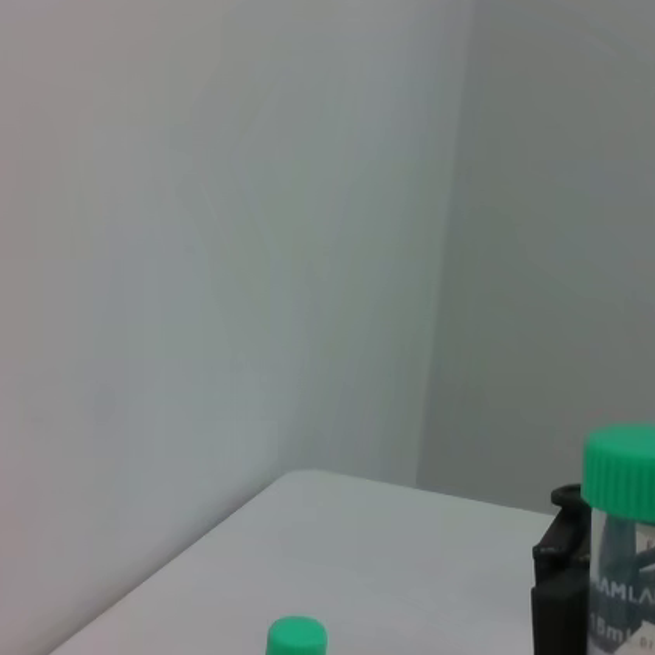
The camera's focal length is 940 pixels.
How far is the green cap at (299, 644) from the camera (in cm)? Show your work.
Actual size ≈ 2.1 cm
Endpoints: (267, 644), (326, 644)
Size in pixels = 326 − 267 = 59 px
Depth = focal length × actual size / size in pixels = 940 × 2.1 / 59 = 33.5 cm
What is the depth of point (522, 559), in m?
0.721
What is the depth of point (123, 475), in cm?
58.8
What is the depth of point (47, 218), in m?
0.483
